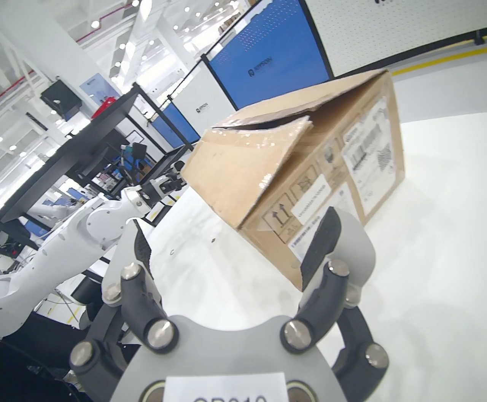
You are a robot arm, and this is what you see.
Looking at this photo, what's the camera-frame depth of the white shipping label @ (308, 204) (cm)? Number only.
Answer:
20
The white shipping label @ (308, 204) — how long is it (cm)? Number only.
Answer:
5
